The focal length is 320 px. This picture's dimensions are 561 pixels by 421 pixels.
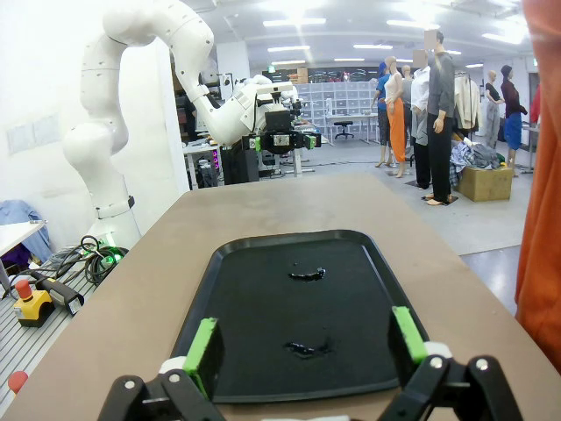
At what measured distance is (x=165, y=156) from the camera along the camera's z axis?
1.85 metres

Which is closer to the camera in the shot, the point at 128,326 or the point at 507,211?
the point at 128,326

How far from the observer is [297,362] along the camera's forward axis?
0.28 meters

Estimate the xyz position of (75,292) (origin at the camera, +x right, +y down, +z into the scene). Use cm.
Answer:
(-45.6, 16.4, 62.4)

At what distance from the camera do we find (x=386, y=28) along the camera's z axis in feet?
14.67

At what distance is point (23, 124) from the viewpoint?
1.71 meters

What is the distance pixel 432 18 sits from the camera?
12.646 feet

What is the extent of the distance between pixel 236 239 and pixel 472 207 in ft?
9.92

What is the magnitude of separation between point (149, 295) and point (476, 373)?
1.423 ft

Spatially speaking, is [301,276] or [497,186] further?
[497,186]

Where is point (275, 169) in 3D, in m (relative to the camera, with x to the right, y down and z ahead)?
(0.014, -0.719, 4.456)

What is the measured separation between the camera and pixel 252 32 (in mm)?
4695

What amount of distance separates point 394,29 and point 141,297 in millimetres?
5669

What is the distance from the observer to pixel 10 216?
69.23 inches

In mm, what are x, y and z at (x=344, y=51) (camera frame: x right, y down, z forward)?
(1251, -3016, 5060)

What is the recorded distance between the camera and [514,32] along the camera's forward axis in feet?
11.62

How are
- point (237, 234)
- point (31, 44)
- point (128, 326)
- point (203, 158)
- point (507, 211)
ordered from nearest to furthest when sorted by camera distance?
point (128, 326) → point (237, 234) → point (31, 44) → point (507, 211) → point (203, 158)

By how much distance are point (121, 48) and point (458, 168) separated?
336.0cm

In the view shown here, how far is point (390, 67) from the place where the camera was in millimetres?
3692

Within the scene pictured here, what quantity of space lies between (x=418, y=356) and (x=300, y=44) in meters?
5.84

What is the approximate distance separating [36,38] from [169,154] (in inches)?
54.34

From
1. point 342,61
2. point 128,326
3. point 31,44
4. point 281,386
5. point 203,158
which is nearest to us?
point 281,386

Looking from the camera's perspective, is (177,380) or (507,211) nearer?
(177,380)
